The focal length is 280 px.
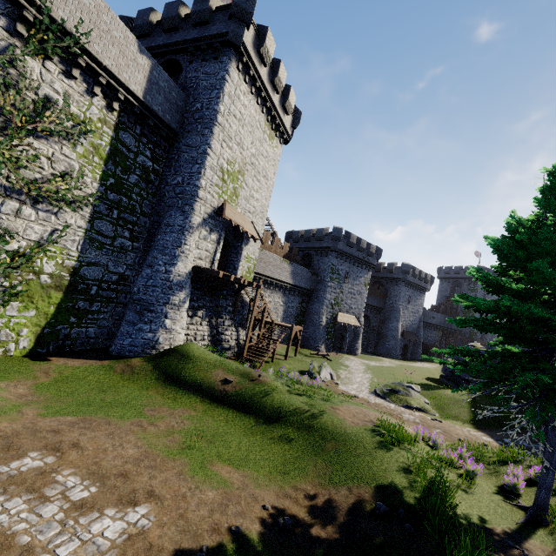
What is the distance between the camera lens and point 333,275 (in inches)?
1530

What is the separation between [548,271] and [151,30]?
26.6 m

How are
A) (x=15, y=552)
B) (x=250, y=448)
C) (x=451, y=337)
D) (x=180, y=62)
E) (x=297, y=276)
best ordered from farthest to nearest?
1. (x=451, y=337)
2. (x=297, y=276)
3. (x=180, y=62)
4. (x=250, y=448)
5. (x=15, y=552)

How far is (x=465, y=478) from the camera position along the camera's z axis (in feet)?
32.1

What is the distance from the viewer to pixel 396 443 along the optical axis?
997 cm

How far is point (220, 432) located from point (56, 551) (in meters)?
6.21

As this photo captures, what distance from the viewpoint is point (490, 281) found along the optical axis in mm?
9027

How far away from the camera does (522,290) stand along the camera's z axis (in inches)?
341

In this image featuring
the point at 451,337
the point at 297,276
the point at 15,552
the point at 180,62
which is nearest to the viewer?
the point at 15,552

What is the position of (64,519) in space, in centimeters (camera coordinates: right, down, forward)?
(-410, 465, 537)

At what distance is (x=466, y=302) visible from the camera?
31.2ft

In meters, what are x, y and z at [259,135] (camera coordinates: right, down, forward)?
(-1.45, -11.37, 22.18)

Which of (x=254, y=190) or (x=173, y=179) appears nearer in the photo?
(x=173, y=179)

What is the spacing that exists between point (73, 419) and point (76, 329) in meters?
6.95

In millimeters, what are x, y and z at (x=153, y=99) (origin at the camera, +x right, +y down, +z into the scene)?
(-7046, -10101, 15773)

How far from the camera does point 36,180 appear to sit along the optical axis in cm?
1152

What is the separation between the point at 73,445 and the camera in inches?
296

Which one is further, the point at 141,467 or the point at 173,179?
the point at 173,179

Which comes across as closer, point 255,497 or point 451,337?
point 255,497

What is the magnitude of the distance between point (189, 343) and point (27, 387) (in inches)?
294

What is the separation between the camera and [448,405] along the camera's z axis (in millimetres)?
20740

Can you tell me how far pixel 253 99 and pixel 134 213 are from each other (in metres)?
12.2

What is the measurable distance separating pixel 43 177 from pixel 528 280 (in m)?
18.4
